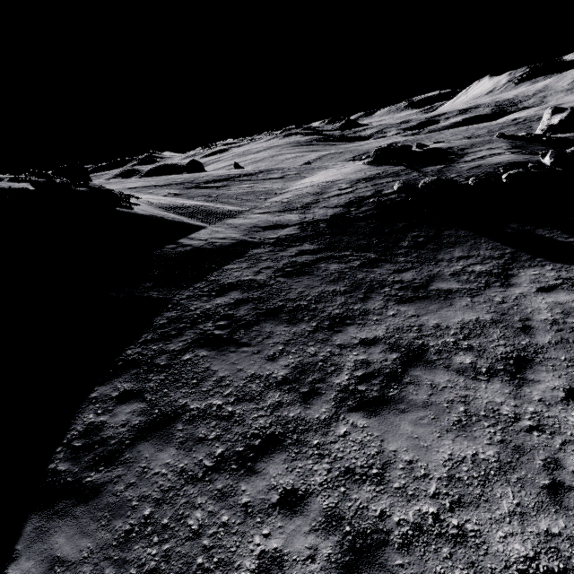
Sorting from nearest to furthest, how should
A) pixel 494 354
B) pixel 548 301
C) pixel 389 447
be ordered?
pixel 389 447, pixel 494 354, pixel 548 301

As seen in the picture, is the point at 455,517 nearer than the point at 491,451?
Yes

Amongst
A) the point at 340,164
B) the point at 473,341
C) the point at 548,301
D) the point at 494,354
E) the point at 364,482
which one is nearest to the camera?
the point at 364,482

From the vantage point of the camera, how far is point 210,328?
8.28 meters

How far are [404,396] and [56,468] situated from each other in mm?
6691

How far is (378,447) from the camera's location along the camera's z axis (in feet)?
16.9

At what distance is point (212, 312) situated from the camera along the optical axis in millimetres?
8961

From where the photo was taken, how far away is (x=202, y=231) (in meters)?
14.9

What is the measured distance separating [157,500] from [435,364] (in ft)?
20.1

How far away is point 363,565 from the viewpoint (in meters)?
3.82

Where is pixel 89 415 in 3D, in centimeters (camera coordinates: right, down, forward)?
(-412, 268, 597)

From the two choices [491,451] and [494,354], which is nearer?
[491,451]

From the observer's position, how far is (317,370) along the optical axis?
6836 mm

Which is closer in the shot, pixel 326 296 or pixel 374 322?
pixel 374 322

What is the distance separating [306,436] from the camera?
547cm

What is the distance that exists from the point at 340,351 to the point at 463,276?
5.54 meters

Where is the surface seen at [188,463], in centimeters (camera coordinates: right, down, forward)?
(-175, 314, 511)

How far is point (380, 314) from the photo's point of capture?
8500mm

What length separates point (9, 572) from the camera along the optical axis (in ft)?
13.1

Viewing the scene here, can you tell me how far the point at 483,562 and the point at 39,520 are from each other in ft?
21.2

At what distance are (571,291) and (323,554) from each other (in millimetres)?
9570

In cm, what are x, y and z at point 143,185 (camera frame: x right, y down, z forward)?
(-1408, -995, 2806)

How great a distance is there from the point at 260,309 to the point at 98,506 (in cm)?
564
